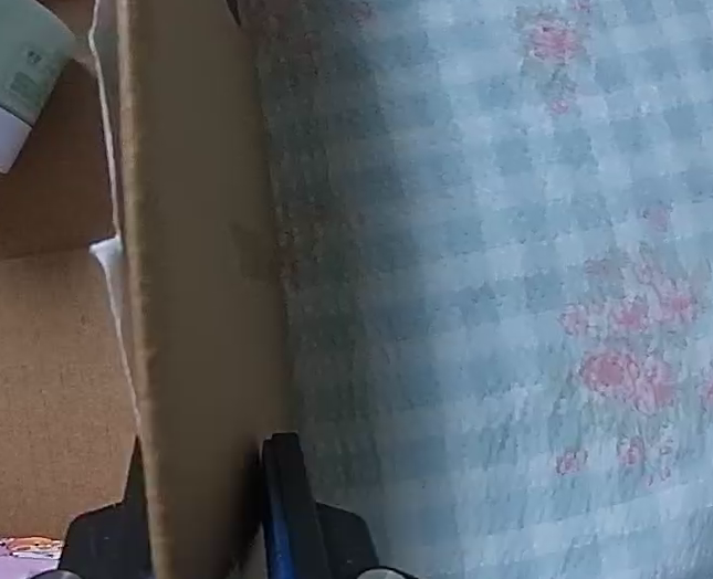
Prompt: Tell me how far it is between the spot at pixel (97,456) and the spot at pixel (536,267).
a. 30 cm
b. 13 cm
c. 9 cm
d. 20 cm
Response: b

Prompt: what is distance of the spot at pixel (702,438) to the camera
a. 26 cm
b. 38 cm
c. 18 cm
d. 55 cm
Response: c

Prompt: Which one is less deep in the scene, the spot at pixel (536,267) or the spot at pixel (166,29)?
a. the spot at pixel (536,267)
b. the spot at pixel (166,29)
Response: b

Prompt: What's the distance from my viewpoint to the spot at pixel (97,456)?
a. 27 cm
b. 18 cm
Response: b

